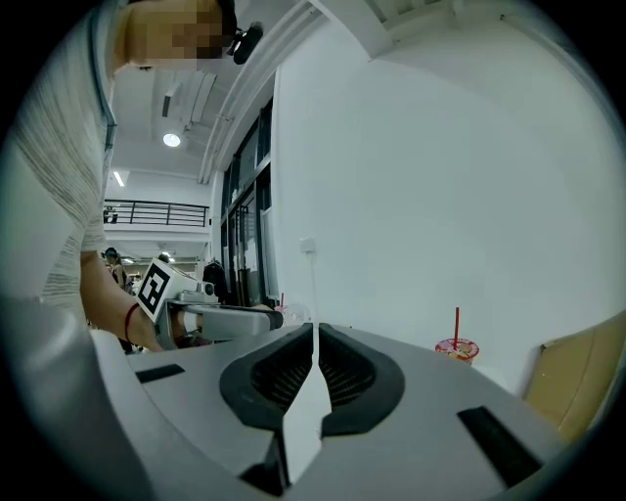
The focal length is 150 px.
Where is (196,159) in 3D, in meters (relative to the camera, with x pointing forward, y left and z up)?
(3.751, 4.014, 3.043)

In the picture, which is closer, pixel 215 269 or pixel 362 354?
pixel 362 354

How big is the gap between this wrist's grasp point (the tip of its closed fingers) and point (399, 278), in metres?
0.556

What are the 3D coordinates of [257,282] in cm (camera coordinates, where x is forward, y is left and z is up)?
(216.7, 87.8, -49.9)

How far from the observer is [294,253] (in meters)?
1.013

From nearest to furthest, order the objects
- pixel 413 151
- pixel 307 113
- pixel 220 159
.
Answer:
pixel 413 151 → pixel 307 113 → pixel 220 159

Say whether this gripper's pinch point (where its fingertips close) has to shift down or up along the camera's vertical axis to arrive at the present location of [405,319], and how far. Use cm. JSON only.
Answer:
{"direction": "down", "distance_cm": 22.7}

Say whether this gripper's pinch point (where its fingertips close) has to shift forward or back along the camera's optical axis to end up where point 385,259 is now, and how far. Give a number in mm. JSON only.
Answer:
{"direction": "forward", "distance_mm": 475}

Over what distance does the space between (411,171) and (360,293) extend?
57.3cm

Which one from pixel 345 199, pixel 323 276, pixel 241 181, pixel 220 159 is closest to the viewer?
pixel 345 199

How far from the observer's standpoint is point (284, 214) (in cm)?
112.1

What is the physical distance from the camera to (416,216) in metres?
0.496

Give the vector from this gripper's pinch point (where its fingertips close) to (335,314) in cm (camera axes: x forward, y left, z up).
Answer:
(65.8, -11.6, -29.9)

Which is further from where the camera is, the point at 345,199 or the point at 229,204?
the point at 229,204

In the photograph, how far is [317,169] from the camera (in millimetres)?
866

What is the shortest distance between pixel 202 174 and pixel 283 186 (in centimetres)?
543.7

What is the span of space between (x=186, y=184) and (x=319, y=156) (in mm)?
5932

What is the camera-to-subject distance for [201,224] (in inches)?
166.85

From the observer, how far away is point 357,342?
0.077 meters

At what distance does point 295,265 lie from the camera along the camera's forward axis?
39.65 inches

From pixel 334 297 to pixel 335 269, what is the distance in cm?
15.6

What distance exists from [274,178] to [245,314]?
131.9 cm

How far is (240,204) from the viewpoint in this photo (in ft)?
8.986

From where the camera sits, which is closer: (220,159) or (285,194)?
(285,194)

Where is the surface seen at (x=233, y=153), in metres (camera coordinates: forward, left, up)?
(3.608, 2.416, 2.869)

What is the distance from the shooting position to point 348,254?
28.08 inches

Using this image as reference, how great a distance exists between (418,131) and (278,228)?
1.066 m
